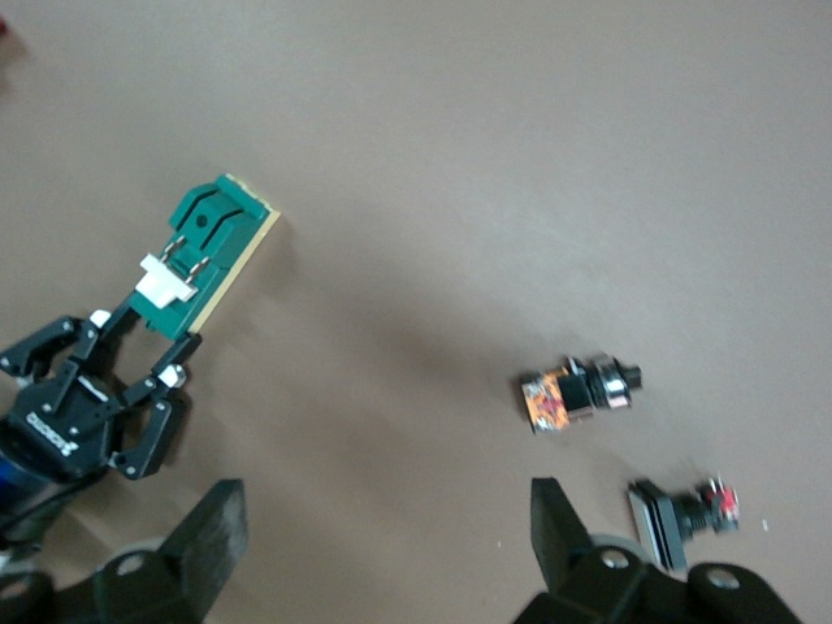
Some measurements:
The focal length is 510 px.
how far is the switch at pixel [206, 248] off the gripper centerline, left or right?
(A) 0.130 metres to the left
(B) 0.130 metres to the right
(A) 0.130 metres to the left
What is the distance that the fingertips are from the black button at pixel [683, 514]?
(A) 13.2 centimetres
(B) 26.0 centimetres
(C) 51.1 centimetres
(B) 26.0 centimetres
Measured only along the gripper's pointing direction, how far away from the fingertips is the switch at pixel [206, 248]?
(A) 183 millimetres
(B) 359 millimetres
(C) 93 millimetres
(A) 183 millimetres
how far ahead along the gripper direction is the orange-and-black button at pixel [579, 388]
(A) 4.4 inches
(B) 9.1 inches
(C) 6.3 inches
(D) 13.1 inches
(C) 6.3 inches
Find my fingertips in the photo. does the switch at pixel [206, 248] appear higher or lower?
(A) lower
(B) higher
(B) higher
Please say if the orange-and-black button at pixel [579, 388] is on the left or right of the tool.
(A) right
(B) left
(A) right
